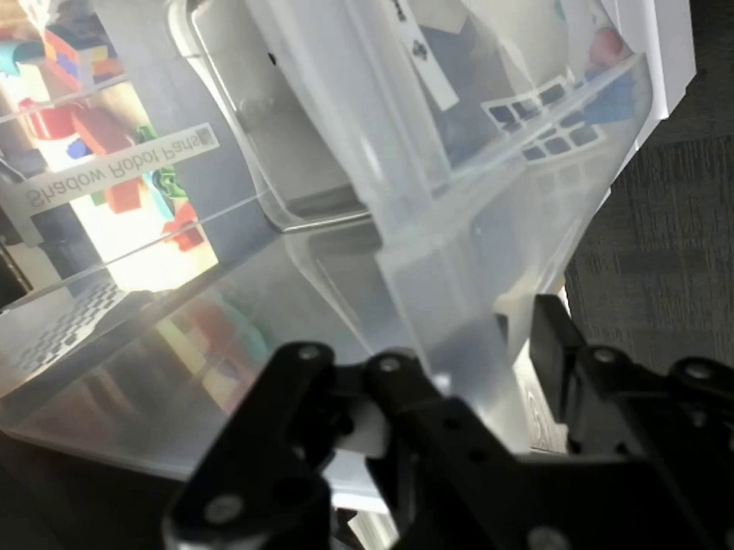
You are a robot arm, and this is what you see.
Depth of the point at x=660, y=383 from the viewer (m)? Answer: About 0.117 meters.
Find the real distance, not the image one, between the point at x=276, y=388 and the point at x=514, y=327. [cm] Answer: About 8.6 centimeters.
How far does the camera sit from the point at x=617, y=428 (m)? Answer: About 0.098 meters.
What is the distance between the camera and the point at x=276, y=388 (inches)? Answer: About 4.5 inches.
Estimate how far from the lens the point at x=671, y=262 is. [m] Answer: About 1.288 meters.
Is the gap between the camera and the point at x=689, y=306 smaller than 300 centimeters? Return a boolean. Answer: True
